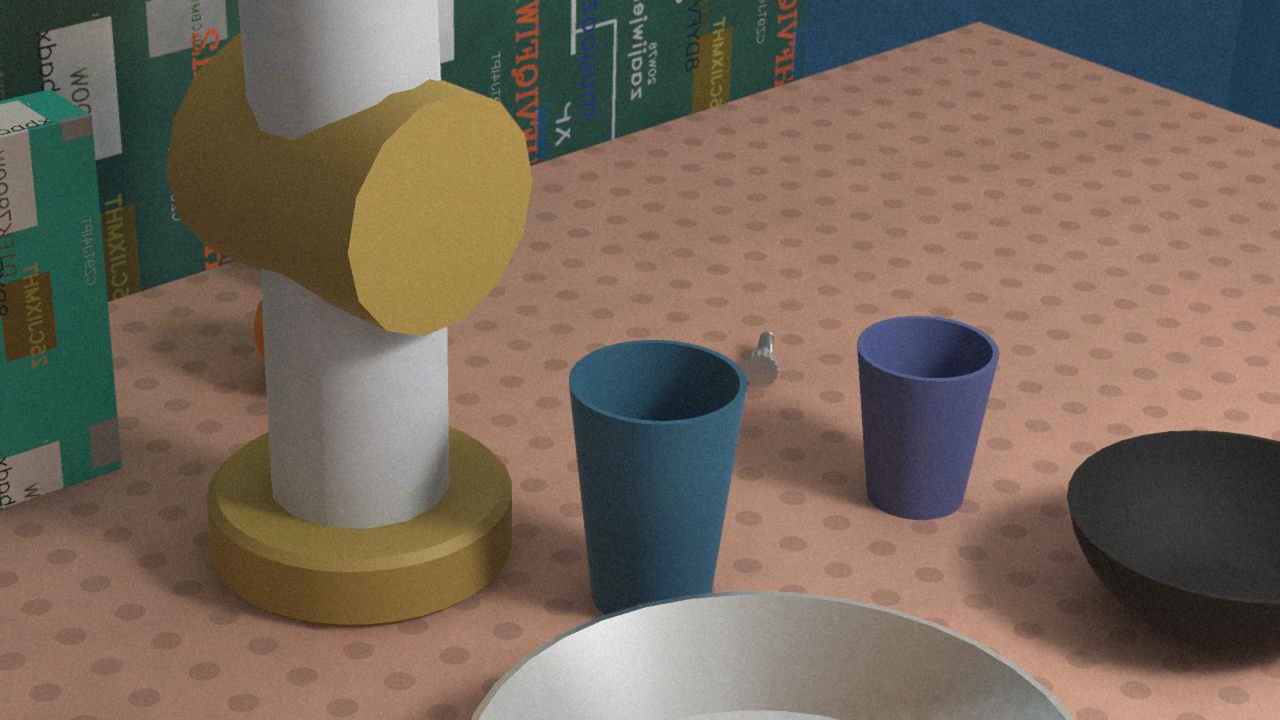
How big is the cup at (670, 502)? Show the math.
Physical span ≈ 11.2 cm
Edge pixels: (653, 340), (680, 596)
Apparent span = √((680 − 653)² + (596 − 340)²) = 257 px
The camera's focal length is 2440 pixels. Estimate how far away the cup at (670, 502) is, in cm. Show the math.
Depth = focal length × physical span ÷ apparent span = 2440 × 11.2 ÷ 257 = 106.3 cm
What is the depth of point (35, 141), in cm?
107.9
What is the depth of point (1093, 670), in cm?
104.8
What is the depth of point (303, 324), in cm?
102.7
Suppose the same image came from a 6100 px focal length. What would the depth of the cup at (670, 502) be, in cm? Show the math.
Depth = focal length × physical span ÷ apparent span = 6100 × 11.2 ÷ 257 = 265.8 cm
